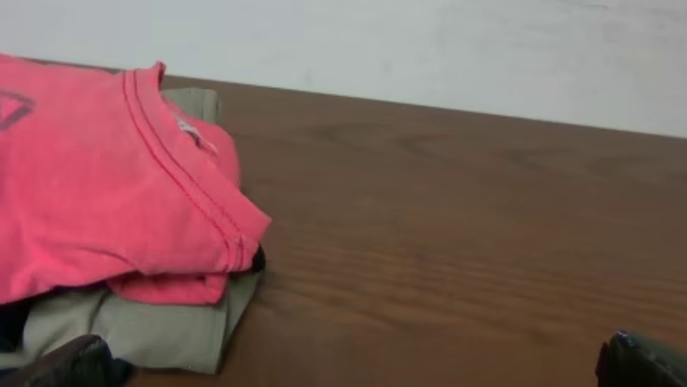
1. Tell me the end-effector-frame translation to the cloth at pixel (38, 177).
14.8 centimetres left, then 3.2 centimetres down, then 14.3 centimetres forward
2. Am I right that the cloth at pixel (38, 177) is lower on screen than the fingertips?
no
